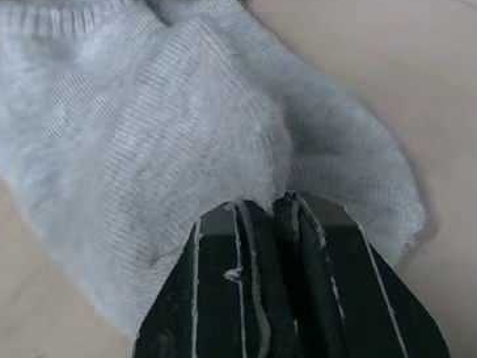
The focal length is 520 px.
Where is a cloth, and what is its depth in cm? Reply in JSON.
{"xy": [129, 112], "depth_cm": 15.2}
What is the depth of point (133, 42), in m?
0.179
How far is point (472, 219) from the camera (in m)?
0.131
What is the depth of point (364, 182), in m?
0.137
